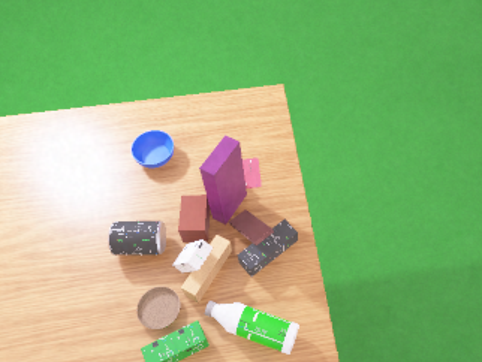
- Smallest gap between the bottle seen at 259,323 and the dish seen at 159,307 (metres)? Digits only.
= 0.057
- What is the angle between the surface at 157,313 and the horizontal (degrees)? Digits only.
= 0
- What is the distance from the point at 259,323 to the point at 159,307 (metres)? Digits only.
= 0.227
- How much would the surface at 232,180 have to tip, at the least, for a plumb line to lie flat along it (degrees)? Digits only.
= 0
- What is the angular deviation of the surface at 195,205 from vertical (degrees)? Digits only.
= 90
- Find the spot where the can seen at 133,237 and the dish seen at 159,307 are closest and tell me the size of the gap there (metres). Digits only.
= 0.070
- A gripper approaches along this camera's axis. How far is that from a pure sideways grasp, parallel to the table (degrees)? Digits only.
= 58
